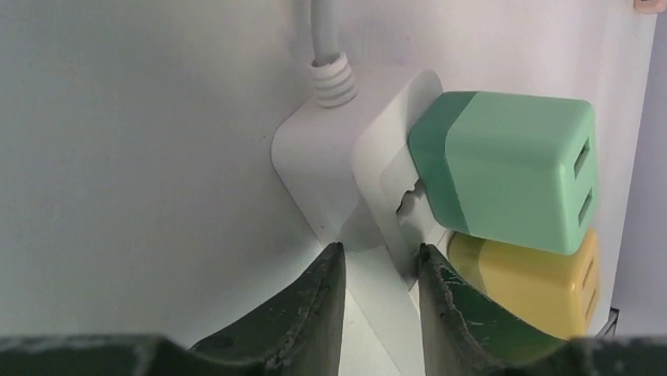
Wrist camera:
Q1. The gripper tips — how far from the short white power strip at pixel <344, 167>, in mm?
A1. about 43 millimeters

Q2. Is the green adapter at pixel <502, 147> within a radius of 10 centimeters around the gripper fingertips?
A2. yes

